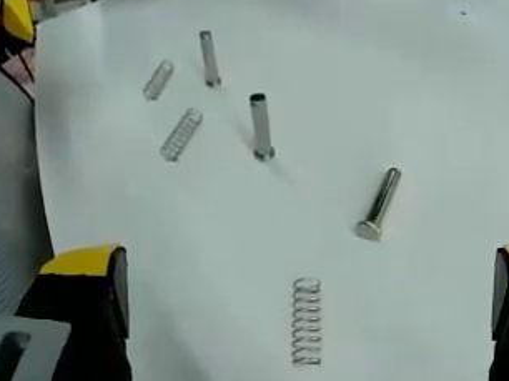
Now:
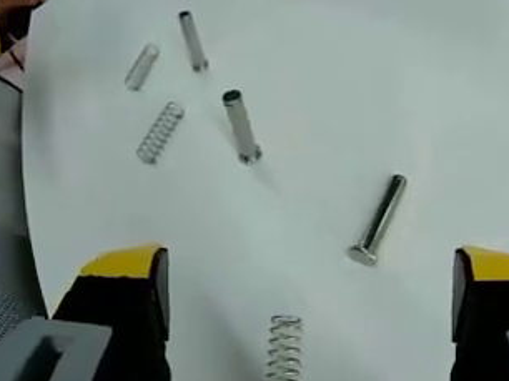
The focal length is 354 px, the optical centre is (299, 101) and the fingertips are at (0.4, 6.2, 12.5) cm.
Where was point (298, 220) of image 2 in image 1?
[310, 204]
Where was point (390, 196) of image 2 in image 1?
[387, 184]
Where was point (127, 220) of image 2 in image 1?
[150, 210]
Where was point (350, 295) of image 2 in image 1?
[357, 264]
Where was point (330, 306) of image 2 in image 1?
[341, 275]
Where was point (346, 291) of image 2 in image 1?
[354, 262]
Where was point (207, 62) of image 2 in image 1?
[220, 79]
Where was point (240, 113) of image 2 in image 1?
[262, 115]
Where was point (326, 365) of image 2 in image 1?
[342, 325]
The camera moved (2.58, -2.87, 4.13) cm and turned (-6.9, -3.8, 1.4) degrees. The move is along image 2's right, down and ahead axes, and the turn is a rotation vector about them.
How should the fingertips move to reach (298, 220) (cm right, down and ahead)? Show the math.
Same point in image 1: (310, 204)
Lens distortion: small
With the camera's turn undone = (310, 204) rotated by (6.9, 3.8, -1.4) degrees = (335, 159)
Shift in y = 159 - 220 = -61 px
Pixels from centre = 159 - 101 = 58 px
Depth = (focal length * move down - pixels from centre * move ahead) / shift = (354 * (-2.87) - 58 * 4.13) / (-61) = (-1015.98 - 239.54) / (-61) = -1255.52 / (-61) = 20.6 cm
Right of the camera ~ -0.1 cm
Down from the camera ~ 7.3 cm
Offset = (right, down, depth) - fingertips = (-0.1, 7.3, 20.6) - (0.4, 6.2, 12.5) = (-0.5, 1.1, 8.1) cm
Between the fingers? no
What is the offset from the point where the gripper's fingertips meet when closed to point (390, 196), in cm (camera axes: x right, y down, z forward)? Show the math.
Same point in image 1: (387, 184)
Lens distortion: small
With the camera's turn undone = (387, 184) rotated by (6.9, 3.8, -1.4) degrees = (412, 139)
Shift in y = 139 - 196 = -57 px
Pixels from centre = 139 - 101 = 38 px
Depth = (focal length * move down - pixels from centre * move ahead) / shift = (354 * (-2.87) - 38 * 4.13) / (-57) = (-1015.98 - 156.94) / (-57) = -1172.92 / (-57) = 20.6 cm
Right of the camera ~ 5.6 cm
Down from the camera ~ 5.8 cm
Offset = (right, down, depth) - fingertips = (5.6, 5.8, 20.6) - (0.4, 6.2, 12.5) = (5.2, -0.4, 8.1) cm
Between the fingers? no
